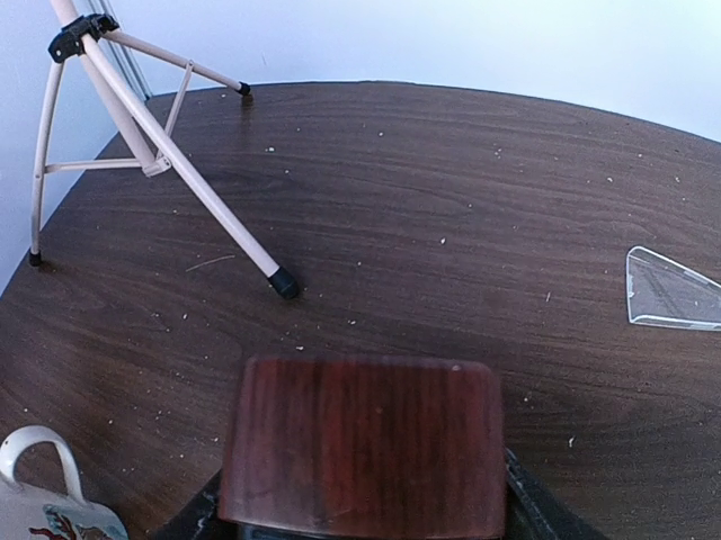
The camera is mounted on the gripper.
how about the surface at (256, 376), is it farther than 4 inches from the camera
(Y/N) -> N.
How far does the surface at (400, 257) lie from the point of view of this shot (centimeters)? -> About 34.3 centimeters.
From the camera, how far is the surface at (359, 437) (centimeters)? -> About 6.2 centimeters.
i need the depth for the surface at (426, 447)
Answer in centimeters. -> About 6.1 centimeters.
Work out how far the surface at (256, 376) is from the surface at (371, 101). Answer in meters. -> About 0.493 meters.
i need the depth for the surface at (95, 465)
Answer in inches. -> About 9.9 inches.
